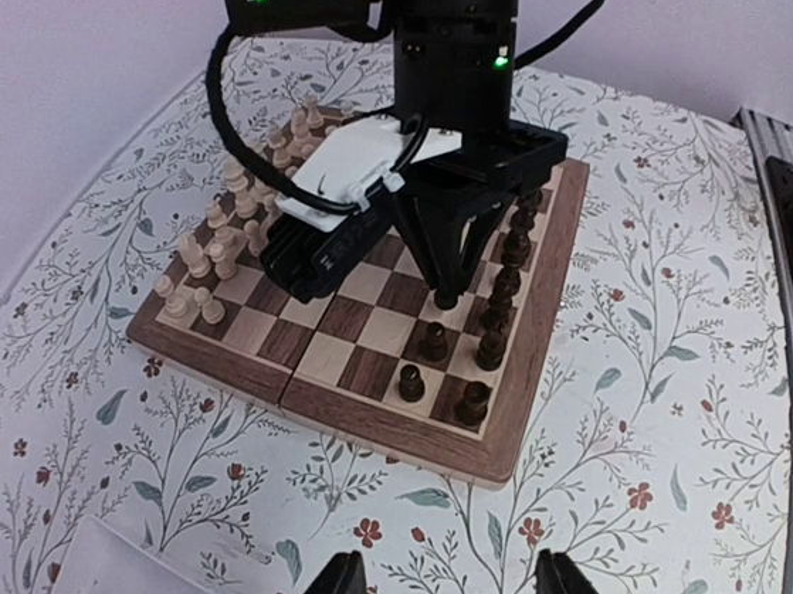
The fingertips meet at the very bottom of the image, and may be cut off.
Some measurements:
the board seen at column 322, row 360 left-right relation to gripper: left
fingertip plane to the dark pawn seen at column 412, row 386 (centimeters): 16.8
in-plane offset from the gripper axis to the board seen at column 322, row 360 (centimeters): left 7.9 and down 5.6
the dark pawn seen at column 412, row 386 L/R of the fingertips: left
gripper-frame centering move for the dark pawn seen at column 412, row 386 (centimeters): left 2.2 and down 5.8
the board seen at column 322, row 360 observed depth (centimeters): 29.1
